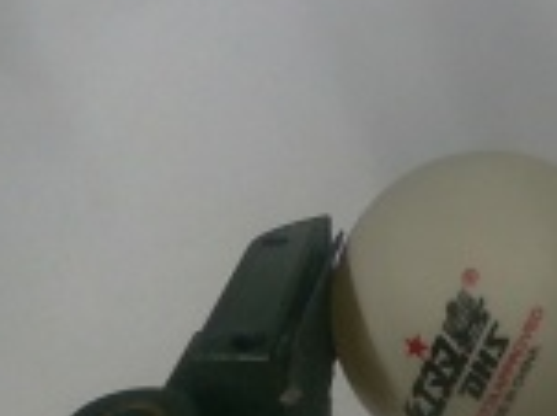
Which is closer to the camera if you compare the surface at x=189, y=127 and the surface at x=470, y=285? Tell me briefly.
The surface at x=470, y=285.
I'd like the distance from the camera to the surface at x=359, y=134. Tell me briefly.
Approximately 29.3 centimetres.
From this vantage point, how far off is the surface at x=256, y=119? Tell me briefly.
Depth: 29.4 centimetres.
